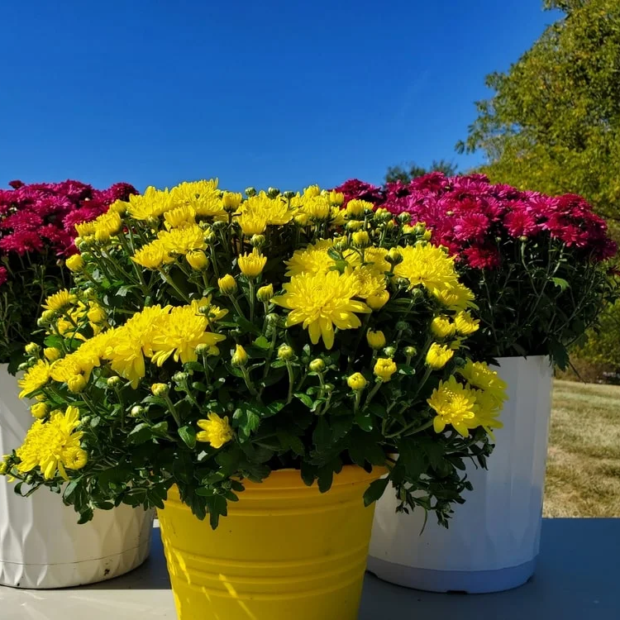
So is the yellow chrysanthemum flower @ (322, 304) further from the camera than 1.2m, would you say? Nope
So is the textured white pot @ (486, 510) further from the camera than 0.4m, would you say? Yep
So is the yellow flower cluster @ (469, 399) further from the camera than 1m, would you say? Nope
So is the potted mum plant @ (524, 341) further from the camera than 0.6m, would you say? Yep
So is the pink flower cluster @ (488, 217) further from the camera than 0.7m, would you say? Yep
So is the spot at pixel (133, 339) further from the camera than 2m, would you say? Nope
